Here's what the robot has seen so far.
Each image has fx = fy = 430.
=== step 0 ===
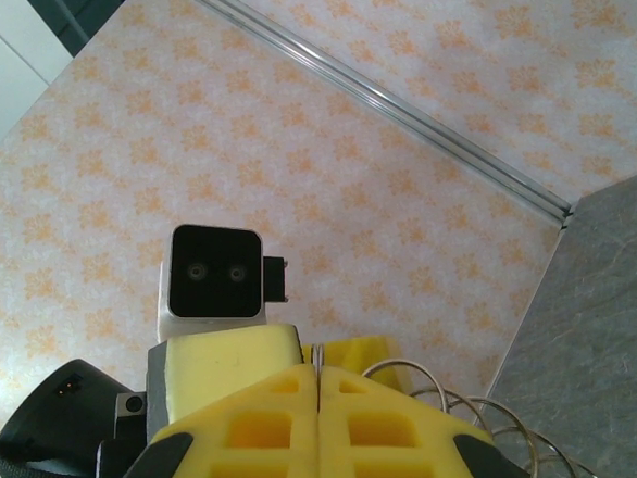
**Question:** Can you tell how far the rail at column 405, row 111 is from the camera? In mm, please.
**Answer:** 804 millimetres.

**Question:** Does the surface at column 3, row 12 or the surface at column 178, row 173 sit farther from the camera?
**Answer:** The surface at column 3, row 12.

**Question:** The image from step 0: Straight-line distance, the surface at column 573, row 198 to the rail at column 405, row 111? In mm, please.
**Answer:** 350 millimetres.

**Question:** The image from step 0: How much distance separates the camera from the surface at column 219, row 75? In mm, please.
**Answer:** 808 millimetres.

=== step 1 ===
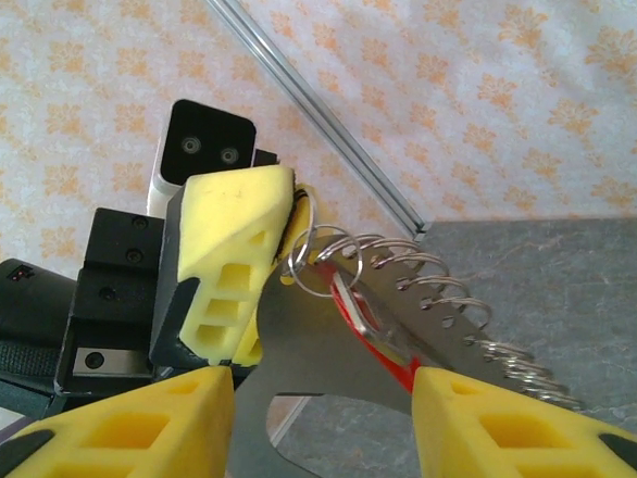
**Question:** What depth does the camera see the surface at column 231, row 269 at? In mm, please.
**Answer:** 121 millimetres.

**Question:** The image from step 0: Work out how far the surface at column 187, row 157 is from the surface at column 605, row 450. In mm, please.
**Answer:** 724 millimetres.

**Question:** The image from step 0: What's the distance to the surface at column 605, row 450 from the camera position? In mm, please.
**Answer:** 415 millimetres.

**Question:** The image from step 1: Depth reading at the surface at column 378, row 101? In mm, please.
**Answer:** 698 millimetres.

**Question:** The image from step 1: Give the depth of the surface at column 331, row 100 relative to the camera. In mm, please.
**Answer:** 783 millimetres.

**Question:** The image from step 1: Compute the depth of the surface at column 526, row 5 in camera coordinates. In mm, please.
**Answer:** 423 millimetres.

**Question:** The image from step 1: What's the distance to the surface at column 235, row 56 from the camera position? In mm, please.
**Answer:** 756 millimetres.

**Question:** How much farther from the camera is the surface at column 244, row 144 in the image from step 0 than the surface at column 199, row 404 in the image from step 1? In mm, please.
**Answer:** 715 millimetres.

